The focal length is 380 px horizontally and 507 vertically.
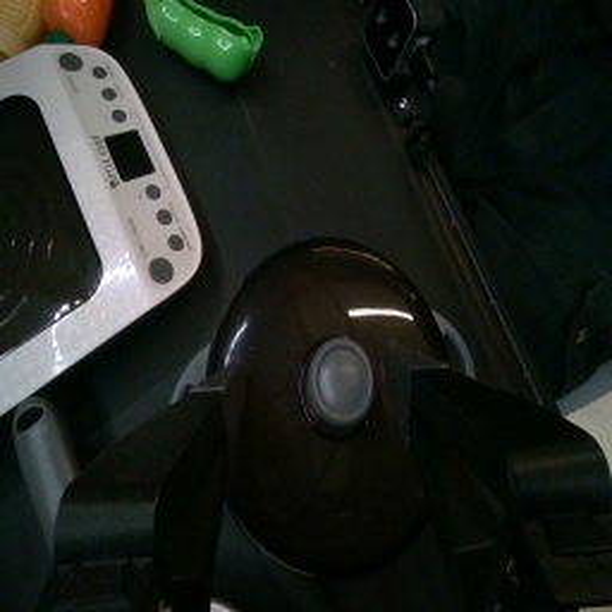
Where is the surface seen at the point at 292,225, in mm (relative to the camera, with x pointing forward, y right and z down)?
(260, -10, -43)

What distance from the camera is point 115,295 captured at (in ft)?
0.660

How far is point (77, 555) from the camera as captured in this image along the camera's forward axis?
0.225ft

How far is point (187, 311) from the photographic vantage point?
0.237m

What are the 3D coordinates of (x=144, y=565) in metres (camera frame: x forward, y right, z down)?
(0.069, -0.030, 0.036)

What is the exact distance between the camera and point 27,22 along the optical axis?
0.809 ft

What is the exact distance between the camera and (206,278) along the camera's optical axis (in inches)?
9.60

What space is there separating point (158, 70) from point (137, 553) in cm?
28.1

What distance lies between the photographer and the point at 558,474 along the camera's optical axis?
2.84 inches

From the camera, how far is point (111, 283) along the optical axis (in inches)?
7.97

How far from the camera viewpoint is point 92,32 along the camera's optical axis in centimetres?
25.9

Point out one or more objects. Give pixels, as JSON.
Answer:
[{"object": "round knob", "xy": [338, 381]}, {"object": "pot lid", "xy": [333, 409]}]
